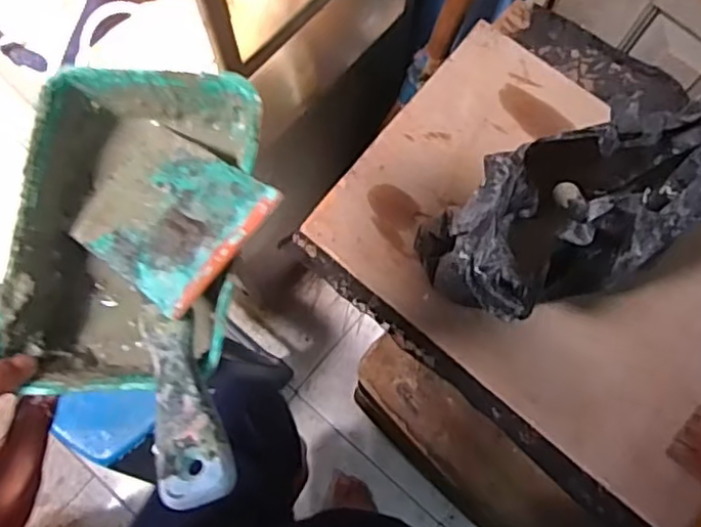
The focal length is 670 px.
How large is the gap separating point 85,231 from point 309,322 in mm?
1106

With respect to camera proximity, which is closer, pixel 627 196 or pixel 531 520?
pixel 627 196

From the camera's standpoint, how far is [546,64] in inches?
28.66

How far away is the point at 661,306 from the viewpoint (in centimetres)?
65.5

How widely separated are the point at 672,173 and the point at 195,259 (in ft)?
1.26

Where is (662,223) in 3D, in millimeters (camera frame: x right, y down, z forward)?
(214, -27, 458)

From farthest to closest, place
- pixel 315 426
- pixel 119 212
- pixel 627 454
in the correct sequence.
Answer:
1. pixel 315 426
2. pixel 627 454
3. pixel 119 212

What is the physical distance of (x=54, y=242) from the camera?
35.3 cm

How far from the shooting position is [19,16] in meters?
0.75

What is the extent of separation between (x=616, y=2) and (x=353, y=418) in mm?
955

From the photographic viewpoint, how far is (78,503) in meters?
1.38

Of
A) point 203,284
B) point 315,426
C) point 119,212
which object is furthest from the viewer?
point 315,426

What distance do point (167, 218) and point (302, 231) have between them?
0.36m

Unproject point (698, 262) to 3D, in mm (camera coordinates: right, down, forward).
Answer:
(354, -1, 681)

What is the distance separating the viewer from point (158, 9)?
758mm

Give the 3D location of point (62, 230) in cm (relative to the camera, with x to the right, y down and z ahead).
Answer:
(-15.5, -1.8, 35.7)

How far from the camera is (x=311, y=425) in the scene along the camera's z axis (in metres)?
1.40

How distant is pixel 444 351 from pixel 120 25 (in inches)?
20.03

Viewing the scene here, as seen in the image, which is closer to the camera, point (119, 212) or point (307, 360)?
point (119, 212)

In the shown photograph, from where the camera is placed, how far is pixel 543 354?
2.154ft

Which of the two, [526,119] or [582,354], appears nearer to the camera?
[582,354]

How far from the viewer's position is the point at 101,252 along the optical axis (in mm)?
343

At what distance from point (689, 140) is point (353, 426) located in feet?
3.36
